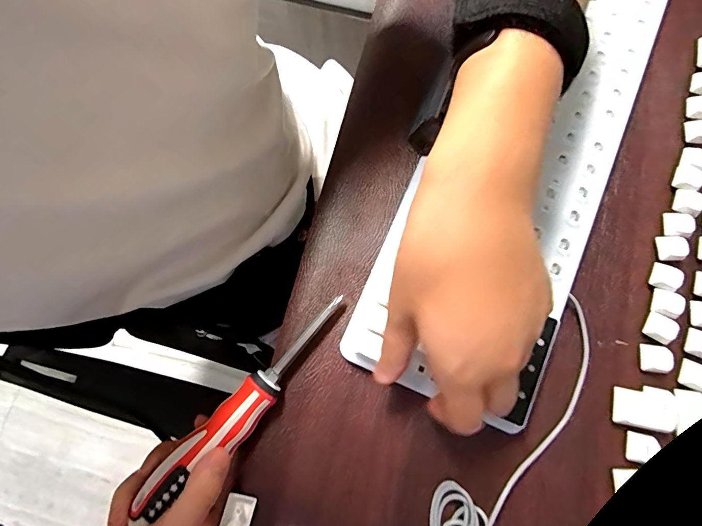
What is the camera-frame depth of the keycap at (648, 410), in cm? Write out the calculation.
Opposite edges: (612, 404), (676, 413)
True size across the line of sight ≈ 4.4 cm
Size in pixels = √((676 - 612)² + (413 - 404)²) = 65 px
Focal length ≈ 390 px
Distance = focal length × true size / size in pixels = 390 × 4.4 / 65 = 26.4 cm
